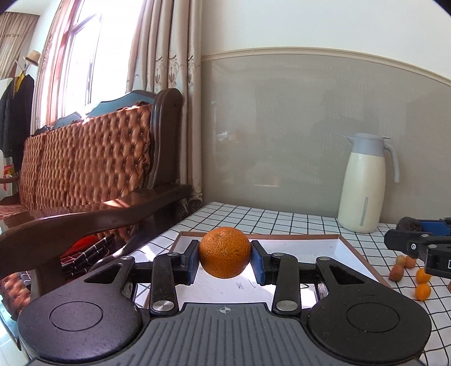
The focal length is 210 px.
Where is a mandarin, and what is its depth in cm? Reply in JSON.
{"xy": [225, 251], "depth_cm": 12.8}
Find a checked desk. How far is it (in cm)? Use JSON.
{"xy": [282, 218], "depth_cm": 61.0}
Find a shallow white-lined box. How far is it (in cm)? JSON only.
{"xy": [355, 254], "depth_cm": 31.9}
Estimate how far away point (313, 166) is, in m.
0.634
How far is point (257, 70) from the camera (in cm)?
62.9
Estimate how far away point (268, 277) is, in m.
0.100
